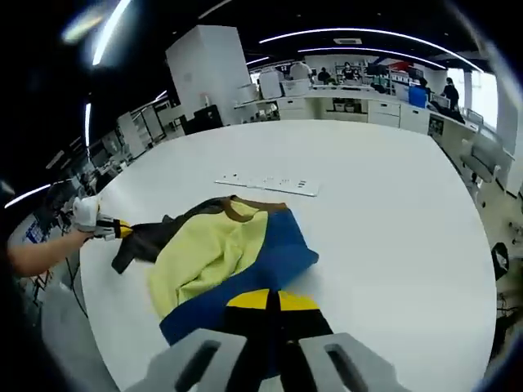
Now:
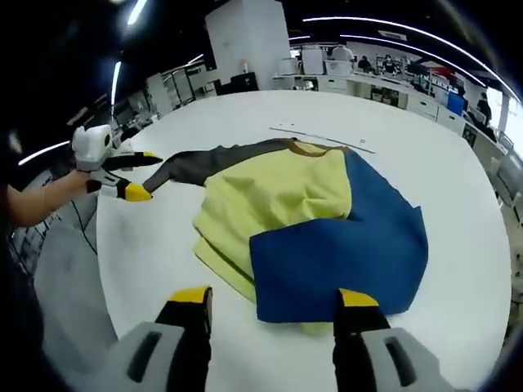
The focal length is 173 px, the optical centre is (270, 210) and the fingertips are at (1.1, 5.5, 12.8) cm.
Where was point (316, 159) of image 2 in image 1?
[243, 225]
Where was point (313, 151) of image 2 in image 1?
[244, 213]
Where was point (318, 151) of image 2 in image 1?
[249, 212]
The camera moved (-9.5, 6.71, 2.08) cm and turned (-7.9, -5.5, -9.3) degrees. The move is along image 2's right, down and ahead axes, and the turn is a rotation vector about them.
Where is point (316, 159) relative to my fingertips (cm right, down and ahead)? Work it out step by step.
In image 1: (243, 225)
Lens distortion: small
With the camera's turn undone = (243, 225) rotated by (7.9, 5.5, 9.3) degrees = (260, 198)
Disparity in x = 260 - 316 = -56 px
Pixels from centre = 260 - 270 = -10 px
Depth = (focal length * move right - pixels from centre * move ahead) / disparity = (173 * (-9.5) - (-10) * 2.08) / (-56) = (-1643.5 - (-20.8)) / (-56) = -1622.7 / (-56) = 29.0 cm
Right of the camera ≈ 8.2 cm
Down from the camera ≈ -9.1 cm
From the fingertips = (right, down, depth) - fingertips = (8.2, -9.1, 29.0) - (1.1, 5.5, 12.8) = (7.1, -14.6, 16.2) cm
Between the fingers? no
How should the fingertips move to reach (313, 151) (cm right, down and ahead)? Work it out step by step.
In image 1: (244, 213)
Lens distortion: small
With the camera's turn undone = (244, 213) rotated by (7.9, 5.5, 9.3) degrees = (262, 186)
Disparity in x = 262 - 313 = -51 px
Pixels from centre = 262 - 270 = -8 px
Depth = (focal length * move right - pixels from centre * move ahead) / disparity = (173 * (-9.5) - (-8) * 2.08) / (-51) = (-1643.5 - (-16.64)) / (-51) = -1626.86 / (-51) = 31.9 cm
Right of the camera ≈ 8.5 cm
Down from the camera ≈ -11.7 cm
From the fingertips = (right, down, depth) - fingertips = (8.5, -11.7, 31.9) - (1.1, 5.5, 12.8) = (7.4, -17.2, 19.1) cm
Between the fingers? no
